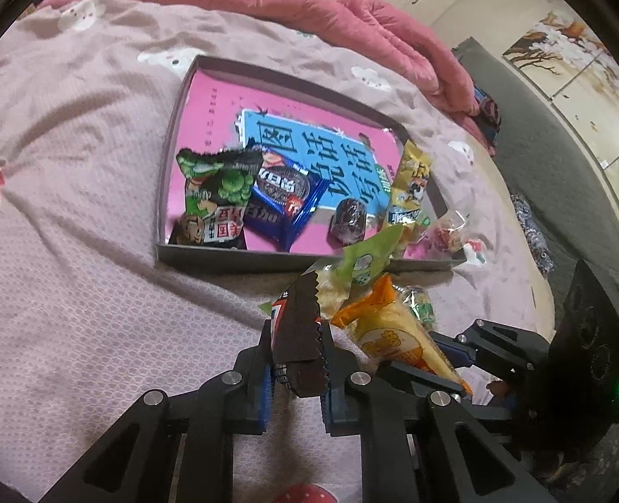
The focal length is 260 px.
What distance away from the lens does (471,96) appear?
87.7 cm

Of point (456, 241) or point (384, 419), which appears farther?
point (456, 241)

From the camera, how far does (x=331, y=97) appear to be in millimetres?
289

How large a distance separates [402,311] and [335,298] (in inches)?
1.71

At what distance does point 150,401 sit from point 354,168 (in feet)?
0.877

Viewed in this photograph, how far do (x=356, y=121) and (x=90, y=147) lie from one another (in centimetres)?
31.6

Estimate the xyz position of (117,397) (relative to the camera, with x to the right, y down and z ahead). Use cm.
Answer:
(-9.5, 7.2, 8.7)

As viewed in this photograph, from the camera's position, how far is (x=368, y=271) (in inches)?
6.02

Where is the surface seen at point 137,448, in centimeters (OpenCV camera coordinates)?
(-4.4, 5.0, 4.0)

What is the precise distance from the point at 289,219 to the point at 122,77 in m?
0.215

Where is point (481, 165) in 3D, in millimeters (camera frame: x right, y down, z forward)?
(676, -340, 814)

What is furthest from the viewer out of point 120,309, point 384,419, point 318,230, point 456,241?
point 456,241

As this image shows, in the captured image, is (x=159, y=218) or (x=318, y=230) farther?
(x=318, y=230)

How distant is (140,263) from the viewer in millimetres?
116

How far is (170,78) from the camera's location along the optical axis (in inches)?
7.10

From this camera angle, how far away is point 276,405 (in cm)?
13.1

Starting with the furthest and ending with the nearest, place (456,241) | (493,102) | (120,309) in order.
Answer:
(493,102)
(456,241)
(120,309)

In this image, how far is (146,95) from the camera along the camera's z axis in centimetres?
16.6

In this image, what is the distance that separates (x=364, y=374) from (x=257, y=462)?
9.7cm

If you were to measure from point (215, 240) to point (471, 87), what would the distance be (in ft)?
4.346

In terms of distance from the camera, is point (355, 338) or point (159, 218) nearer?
point (159, 218)

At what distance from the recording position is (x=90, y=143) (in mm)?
133

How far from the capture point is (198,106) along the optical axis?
0.196m
